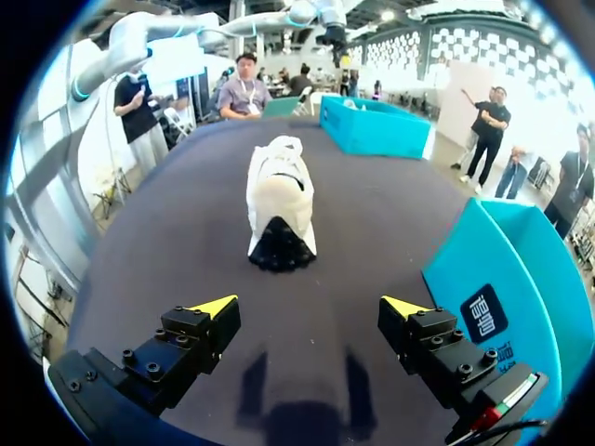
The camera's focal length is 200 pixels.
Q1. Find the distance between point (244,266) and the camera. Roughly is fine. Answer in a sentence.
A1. The depth is 25 centimeters.

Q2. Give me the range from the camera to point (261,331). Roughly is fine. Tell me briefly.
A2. 19 centimeters from the camera.

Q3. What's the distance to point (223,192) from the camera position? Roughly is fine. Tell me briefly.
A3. Somewhere near 38 centimeters.

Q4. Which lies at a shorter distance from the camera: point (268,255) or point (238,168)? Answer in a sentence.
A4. Point (268,255) sits closer.

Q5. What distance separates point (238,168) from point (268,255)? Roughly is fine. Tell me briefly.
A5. roughly 32 centimeters

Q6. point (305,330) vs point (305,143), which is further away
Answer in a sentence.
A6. I'd go with point (305,143).

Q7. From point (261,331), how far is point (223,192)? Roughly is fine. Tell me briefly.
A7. Around 29 centimeters, point to point.

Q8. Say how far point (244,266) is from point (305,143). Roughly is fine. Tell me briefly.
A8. Around 48 centimeters, point to point.

